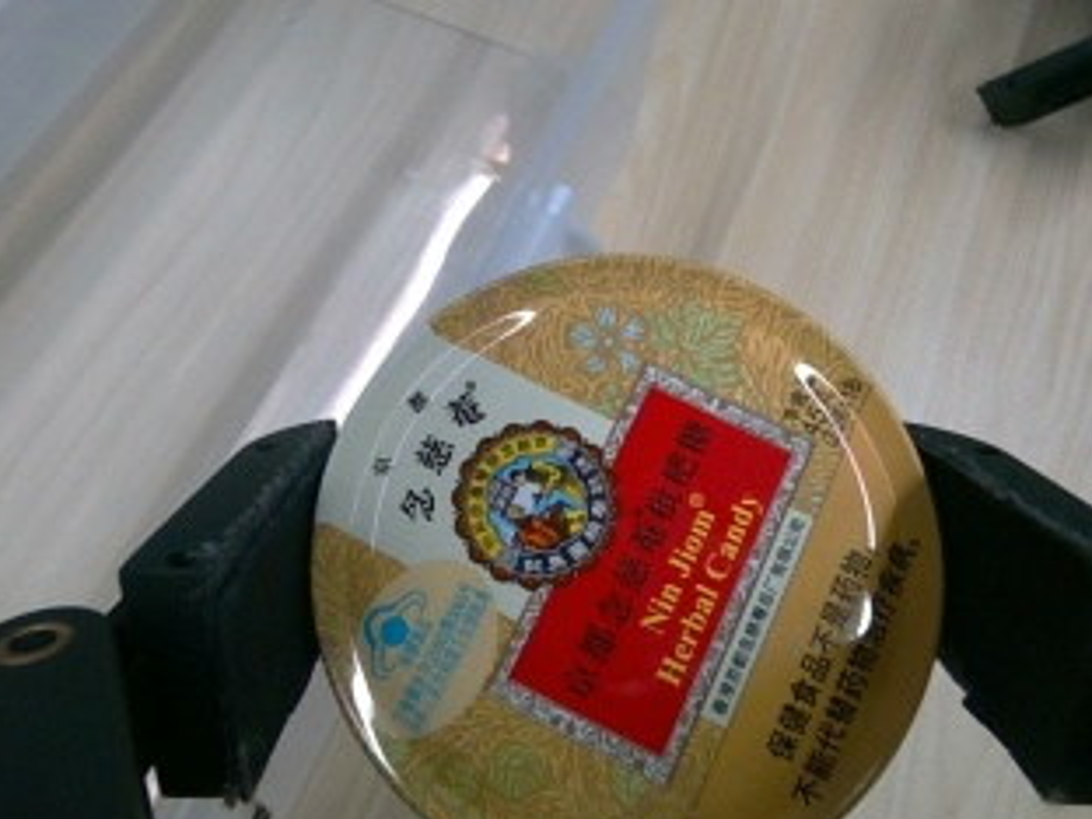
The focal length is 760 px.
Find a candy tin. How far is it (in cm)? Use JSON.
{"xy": [631, 558], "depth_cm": 7.8}
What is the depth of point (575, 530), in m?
0.08
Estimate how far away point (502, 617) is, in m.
0.08
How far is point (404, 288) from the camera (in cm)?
26.8
